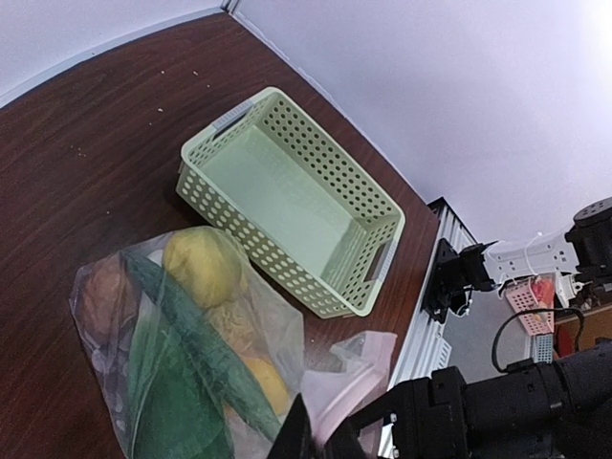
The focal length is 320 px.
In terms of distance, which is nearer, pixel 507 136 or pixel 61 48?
pixel 61 48

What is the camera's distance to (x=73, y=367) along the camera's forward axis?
249mm

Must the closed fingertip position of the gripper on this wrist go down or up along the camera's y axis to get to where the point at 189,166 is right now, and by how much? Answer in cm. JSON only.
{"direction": "up", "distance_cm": 13.3}

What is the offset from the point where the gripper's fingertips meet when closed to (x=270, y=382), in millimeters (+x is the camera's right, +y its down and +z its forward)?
(-35, 57, 138)

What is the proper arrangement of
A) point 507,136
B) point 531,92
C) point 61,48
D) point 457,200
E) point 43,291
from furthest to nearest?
point 457,200
point 507,136
point 531,92
point 61,48
point 43,291

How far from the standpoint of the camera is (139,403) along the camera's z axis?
0.688ft

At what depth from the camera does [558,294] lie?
3.610 ft

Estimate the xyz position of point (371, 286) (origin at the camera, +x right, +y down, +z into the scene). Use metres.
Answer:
(0.075, 0.061, 0.415)

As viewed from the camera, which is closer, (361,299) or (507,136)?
(361,299)

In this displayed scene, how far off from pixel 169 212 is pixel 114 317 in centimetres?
15.6

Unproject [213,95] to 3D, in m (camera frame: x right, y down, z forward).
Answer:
(-0.167, -0.240, 0.481)

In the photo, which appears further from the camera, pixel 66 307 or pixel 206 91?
pixel 206 91

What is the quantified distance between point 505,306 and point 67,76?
110.0 centimetres

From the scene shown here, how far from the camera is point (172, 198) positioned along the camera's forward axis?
0.384 meters

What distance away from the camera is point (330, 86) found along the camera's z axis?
26.56 inches

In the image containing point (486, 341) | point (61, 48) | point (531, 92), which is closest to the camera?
point (61, 48)

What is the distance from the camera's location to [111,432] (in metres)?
0.246

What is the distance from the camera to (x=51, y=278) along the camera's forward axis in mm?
266

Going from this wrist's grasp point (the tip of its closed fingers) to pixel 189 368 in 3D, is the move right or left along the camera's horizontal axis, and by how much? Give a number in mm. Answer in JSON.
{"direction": "left", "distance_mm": 94}

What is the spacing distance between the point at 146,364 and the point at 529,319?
3.184ft

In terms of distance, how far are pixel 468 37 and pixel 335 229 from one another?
450 millimetres

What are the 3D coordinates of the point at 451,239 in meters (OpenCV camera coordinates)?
(0.333, 0.000, 0.730)

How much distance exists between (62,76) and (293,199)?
41.5 centimetres

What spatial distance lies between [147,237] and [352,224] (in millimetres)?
328

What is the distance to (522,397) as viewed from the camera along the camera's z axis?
0.433 feet

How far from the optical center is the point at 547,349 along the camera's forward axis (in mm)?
1046

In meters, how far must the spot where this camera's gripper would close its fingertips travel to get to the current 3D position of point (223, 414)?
0.150
